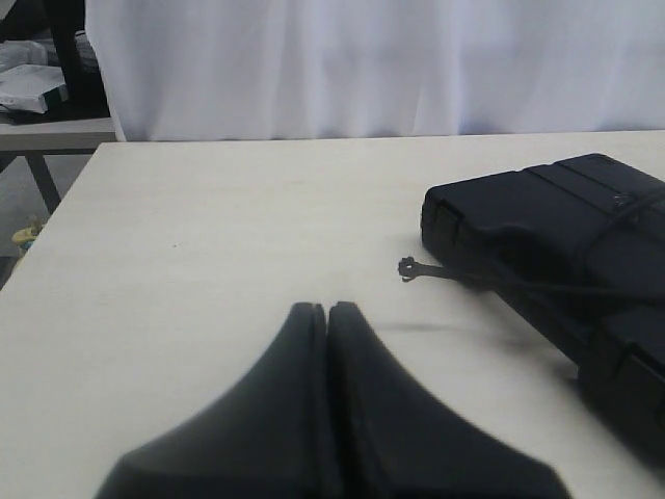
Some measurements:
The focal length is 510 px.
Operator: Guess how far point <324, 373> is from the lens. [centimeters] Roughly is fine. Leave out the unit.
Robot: 10
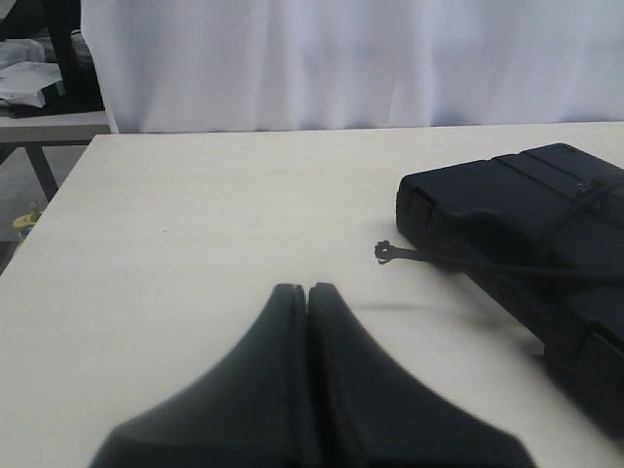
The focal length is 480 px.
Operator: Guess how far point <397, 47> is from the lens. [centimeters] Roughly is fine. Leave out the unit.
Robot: 64
